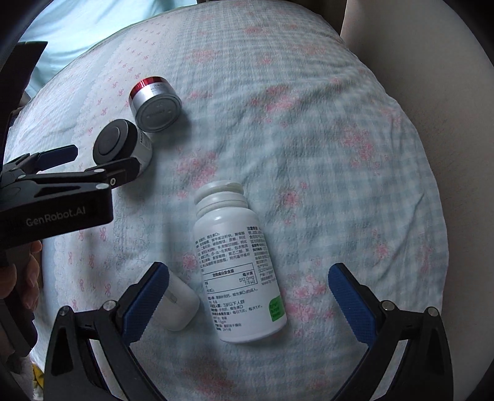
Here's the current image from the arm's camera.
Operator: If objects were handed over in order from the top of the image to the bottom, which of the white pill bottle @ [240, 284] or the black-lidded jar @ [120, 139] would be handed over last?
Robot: the white pill bottle
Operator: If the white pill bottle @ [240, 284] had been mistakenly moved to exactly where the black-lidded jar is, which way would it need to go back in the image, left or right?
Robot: right
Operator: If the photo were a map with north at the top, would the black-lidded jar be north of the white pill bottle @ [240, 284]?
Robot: yes
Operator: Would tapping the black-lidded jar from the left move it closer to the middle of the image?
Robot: yes
